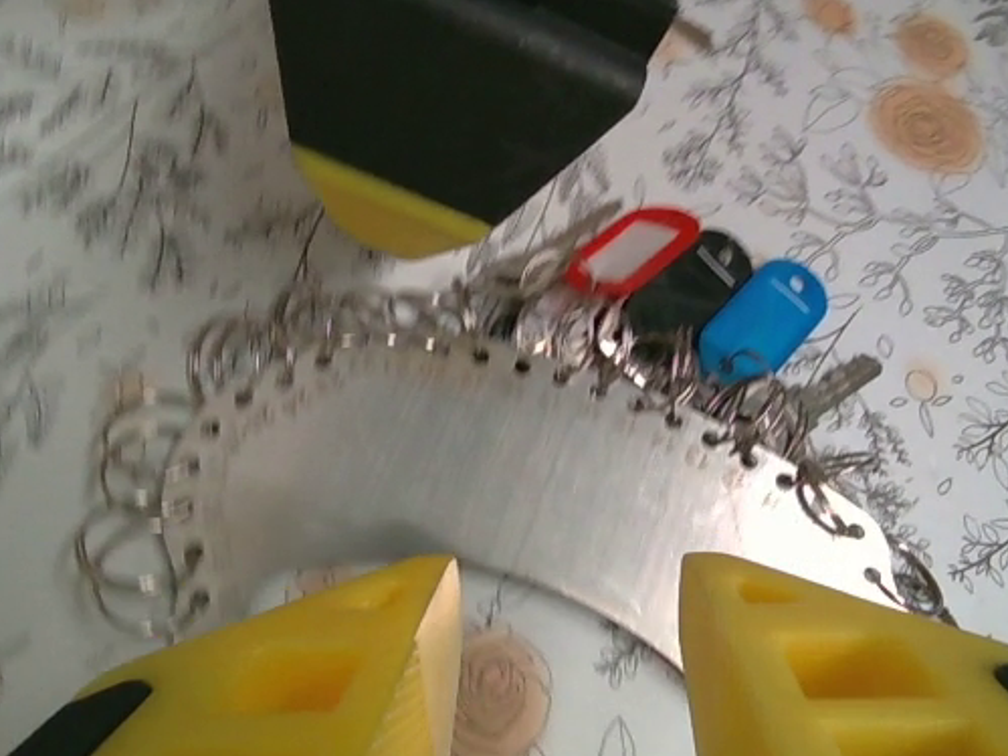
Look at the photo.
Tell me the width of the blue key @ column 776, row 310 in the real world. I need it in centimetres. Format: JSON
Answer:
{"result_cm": 2.1}
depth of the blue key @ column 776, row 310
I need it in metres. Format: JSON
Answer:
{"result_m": 0.204}
